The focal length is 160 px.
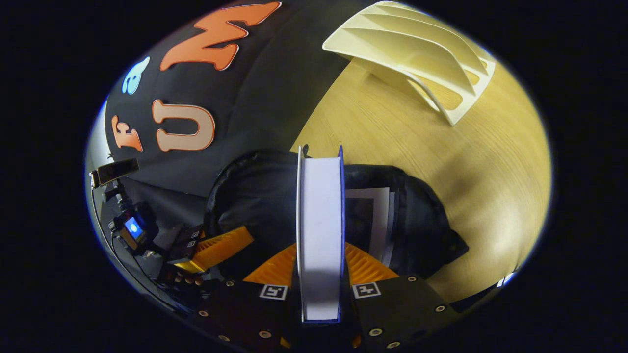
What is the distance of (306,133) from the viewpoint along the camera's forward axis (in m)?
0.640

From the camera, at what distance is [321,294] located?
0.092 meters

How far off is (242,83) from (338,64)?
1.105 ft

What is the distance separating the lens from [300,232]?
10.9 cm

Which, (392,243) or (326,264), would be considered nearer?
(326,264)

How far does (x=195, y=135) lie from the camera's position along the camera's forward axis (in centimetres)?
49.7

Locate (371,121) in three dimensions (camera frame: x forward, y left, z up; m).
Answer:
(0.327, -0.130, 0.156)

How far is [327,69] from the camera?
0.423m

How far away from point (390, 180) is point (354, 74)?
413 millimetres

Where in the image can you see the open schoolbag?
(260,196)

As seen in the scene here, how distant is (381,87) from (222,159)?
73.8cm

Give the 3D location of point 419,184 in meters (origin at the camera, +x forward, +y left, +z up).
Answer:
(0.206, -0.160, -0.005)

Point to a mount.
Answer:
(114, 171)

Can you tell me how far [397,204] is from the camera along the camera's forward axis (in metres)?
0.211

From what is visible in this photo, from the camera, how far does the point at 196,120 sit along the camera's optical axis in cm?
43.6

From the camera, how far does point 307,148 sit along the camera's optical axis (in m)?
0.608

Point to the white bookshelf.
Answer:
(417,54)

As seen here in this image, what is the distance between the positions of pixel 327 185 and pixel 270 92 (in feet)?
1.694

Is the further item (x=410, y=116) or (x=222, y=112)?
(x=222, y=112)

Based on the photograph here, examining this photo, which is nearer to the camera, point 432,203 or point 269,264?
point 269,264
